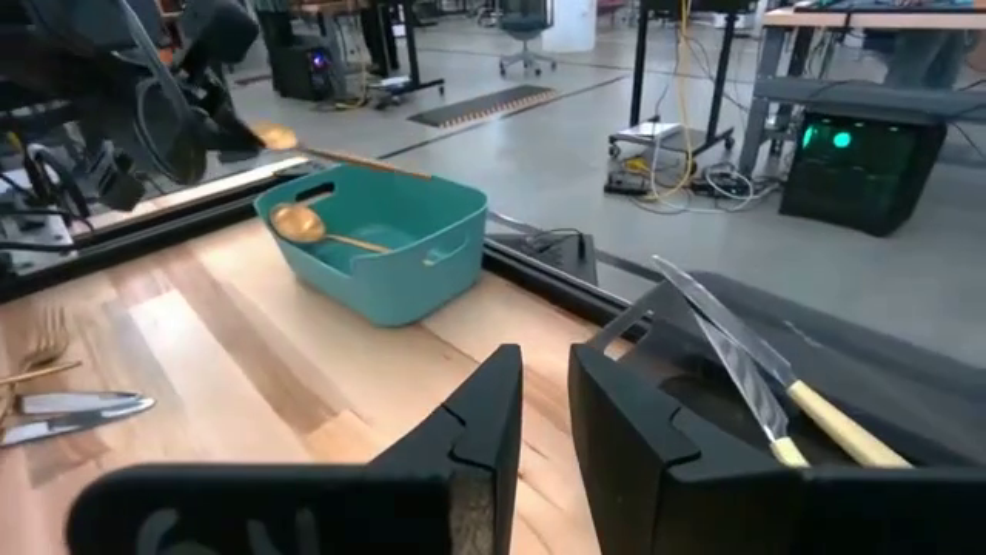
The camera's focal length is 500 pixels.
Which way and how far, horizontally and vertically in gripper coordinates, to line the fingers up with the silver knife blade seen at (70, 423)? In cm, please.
Left 31.7 cm, down 16.4 cm
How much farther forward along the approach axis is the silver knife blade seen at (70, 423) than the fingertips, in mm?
194 mm
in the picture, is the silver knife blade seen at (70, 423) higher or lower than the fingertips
Lower
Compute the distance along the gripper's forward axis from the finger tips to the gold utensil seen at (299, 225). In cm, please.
36.6 cm
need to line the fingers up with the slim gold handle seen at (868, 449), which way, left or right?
Right
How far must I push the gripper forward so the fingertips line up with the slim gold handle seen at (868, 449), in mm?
111 mm
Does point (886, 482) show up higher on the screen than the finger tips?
No
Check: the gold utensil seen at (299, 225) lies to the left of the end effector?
Yes
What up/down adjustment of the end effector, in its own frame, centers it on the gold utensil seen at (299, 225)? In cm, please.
Down 6.5 cm
